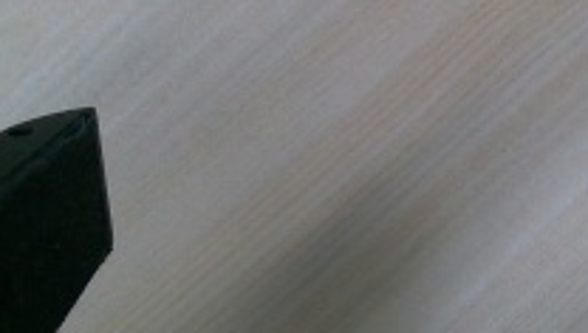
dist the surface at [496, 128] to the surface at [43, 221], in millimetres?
around 117 millimetres

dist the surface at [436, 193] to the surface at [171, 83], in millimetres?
around 74 millimetres

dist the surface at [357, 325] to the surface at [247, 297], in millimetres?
around 28 millimetres

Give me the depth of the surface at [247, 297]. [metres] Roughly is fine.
around 0.16 metres

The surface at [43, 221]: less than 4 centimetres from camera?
no

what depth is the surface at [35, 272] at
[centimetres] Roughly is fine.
around 8 centimetres

